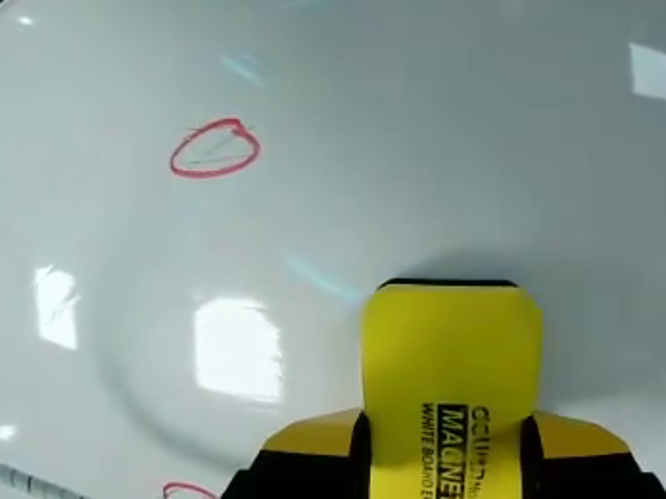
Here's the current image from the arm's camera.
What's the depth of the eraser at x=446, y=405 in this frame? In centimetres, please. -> 9.4 cm.
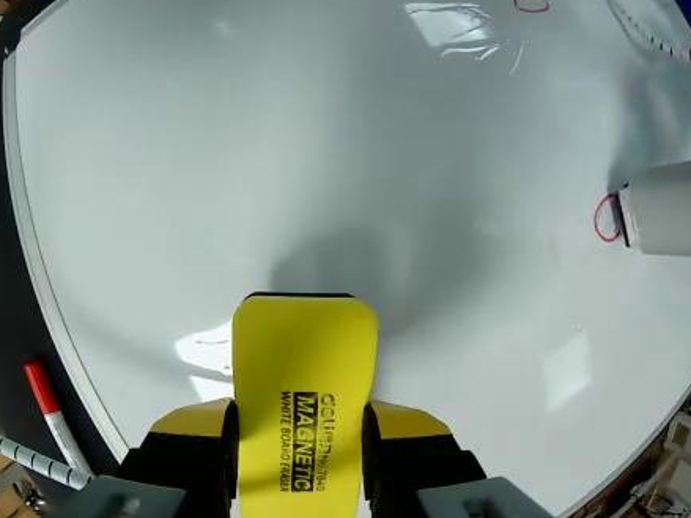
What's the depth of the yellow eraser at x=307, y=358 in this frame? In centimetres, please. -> 9.5 cm.
